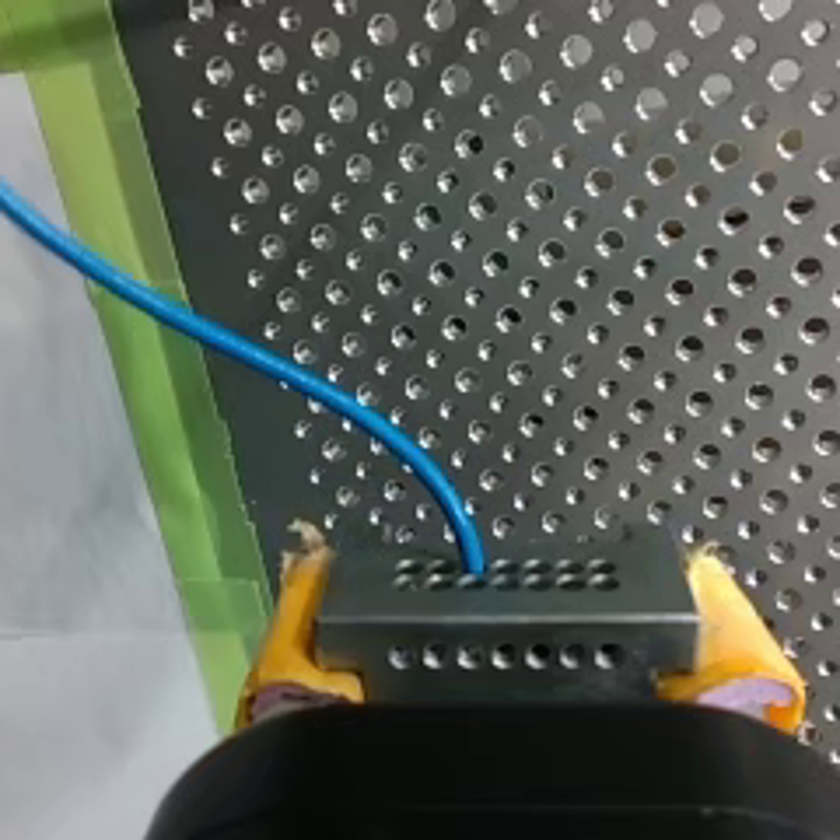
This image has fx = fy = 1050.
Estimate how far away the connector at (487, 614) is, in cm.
10.9
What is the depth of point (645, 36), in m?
0.322
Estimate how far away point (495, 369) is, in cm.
37.7
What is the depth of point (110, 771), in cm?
51.5
